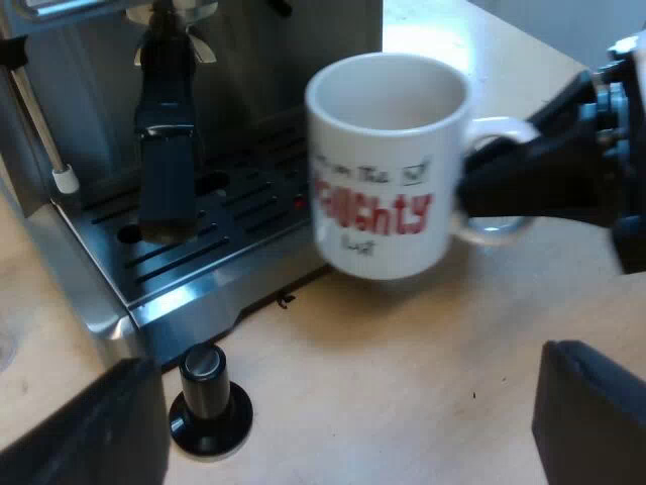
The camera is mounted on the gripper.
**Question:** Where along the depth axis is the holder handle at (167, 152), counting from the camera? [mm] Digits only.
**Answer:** 243

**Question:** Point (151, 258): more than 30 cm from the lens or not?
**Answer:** Yes.

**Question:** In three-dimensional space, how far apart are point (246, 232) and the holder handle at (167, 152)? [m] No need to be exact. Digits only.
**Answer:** 0.17

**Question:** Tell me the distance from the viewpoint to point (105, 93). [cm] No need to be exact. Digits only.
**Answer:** 37

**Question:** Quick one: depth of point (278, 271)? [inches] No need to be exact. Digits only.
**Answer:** 16

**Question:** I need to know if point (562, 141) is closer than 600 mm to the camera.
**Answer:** Yes.

